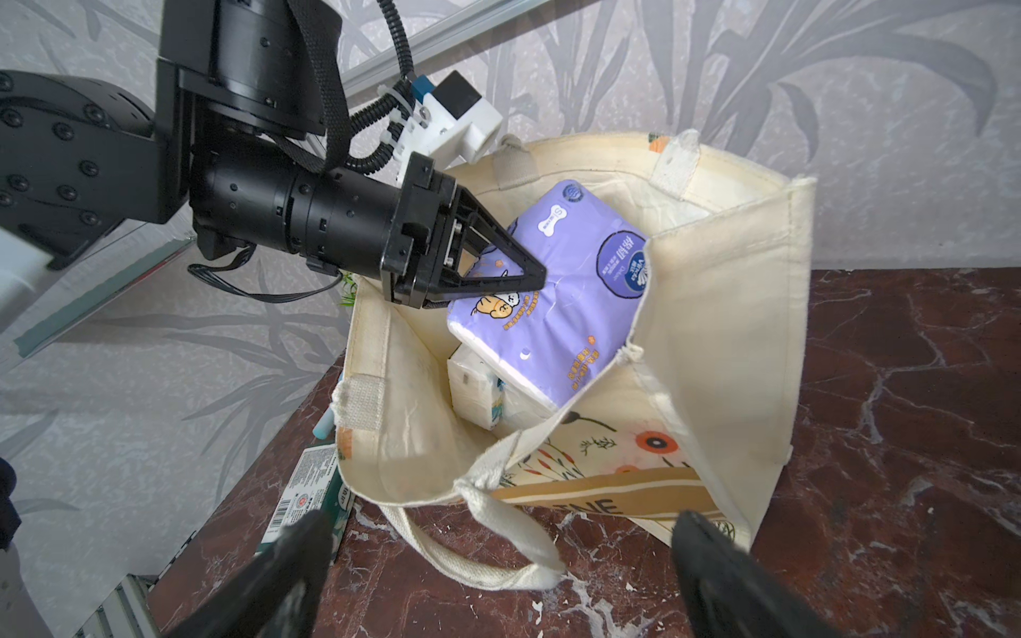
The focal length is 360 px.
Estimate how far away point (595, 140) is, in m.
0.291
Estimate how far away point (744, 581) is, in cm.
6.8
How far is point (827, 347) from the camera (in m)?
0.400
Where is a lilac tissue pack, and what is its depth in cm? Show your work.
Pixel: (547, 335)
Opposite edges: (497, 374), (620, 216)
Size in pixels = sqrt((620 - 497)**2 + (374 - 216)**2) = 200 px
Actual size ~ 13.6 cm
Depth = focal length * actual size / size in pixels = 360 * 13.6 / 200 = 24.5 cm
